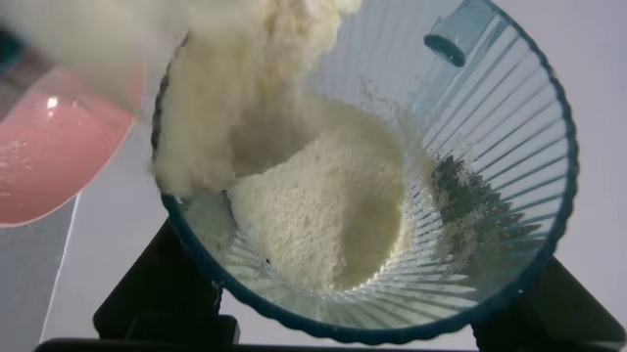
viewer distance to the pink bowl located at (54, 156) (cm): 26
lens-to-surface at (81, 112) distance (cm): 27
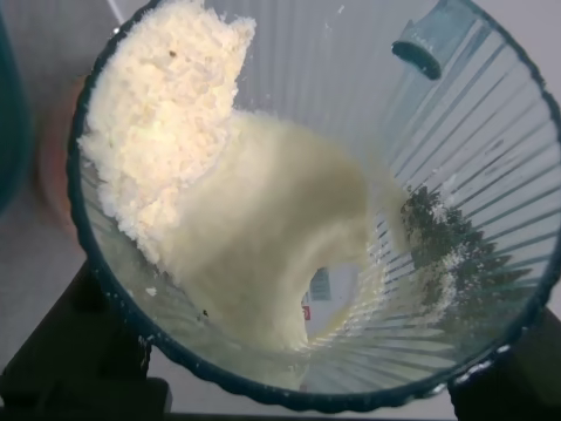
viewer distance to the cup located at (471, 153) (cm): 10
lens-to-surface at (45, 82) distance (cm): 28
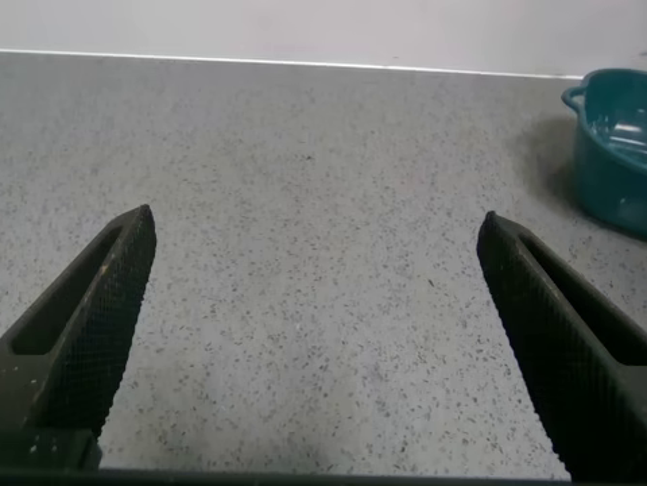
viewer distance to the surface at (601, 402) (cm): 8
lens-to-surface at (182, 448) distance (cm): 24
